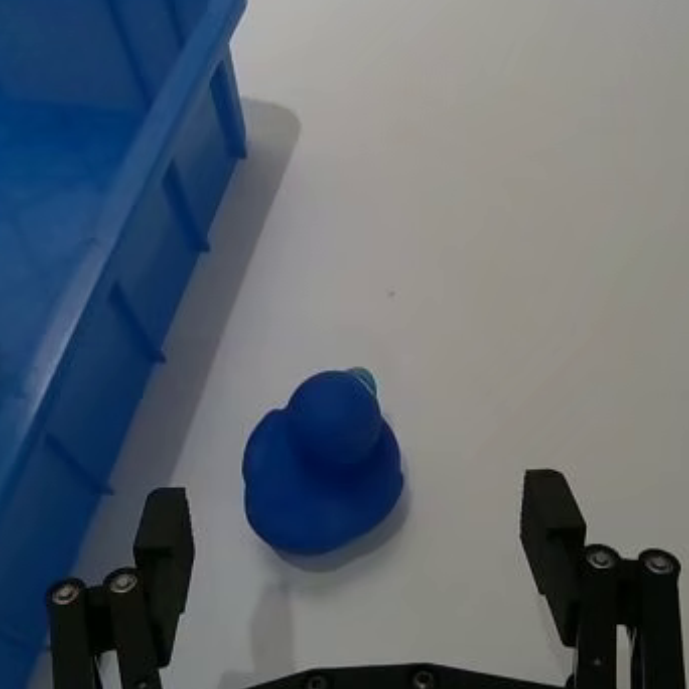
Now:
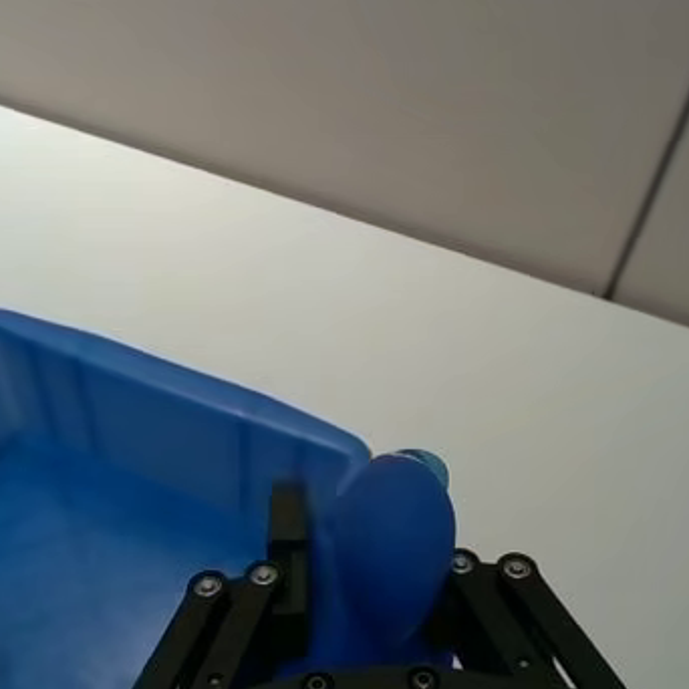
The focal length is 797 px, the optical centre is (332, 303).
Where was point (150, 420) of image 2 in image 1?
[17, 15]
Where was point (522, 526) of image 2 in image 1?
[446, 76]
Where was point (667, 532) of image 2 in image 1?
[603, 56]
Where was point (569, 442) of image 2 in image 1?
out of view
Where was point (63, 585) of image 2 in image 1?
out of view
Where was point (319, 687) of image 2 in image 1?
on the gripper
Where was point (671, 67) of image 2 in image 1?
out of view
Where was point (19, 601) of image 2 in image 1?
out of view
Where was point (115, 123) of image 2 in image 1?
out of view
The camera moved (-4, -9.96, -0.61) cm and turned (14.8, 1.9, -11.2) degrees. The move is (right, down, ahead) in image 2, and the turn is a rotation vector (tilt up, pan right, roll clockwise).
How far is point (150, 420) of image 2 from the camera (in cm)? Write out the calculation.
Same point in image 1: (17, 15)
Lens distortion: small
Corrected for the turn = (17, 15) rotated by (-14.8, -1.9, 11.2) degrees = (47, 175)
Shift in y = 175 - 420 = -245 px
Pixels from centre = 175 - 303 = -128 px
Depth = (focal length * move down - pixels from centre * move ahead) / shift = (797 * (-9.96) - (-128) * (-0.61)) / (-245) = (-7938.12 - 78.08) / (-245) = -8016.2 / (-245) = 32.7 cm
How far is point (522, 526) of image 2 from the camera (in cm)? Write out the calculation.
Same point in image 1: (446, 76)
Lens distortion: small
Corrected for the turn = (446, 76) rotated by (-14.8, -1.9, 11.2) degrees = (436, 310)
Shift in y = 310 - 526 = -216 px
Pixels from centre = 310 - 303 = 7 px
Depth = (focal length * move down - pixels from centre * move ahead) / shift = (797 * (-9.96) - 7 * (-0.61)) / (-216) = (-7938.12 - (-4.27)) / (-216) = -7933.85 / (-216) = 36.7 cm
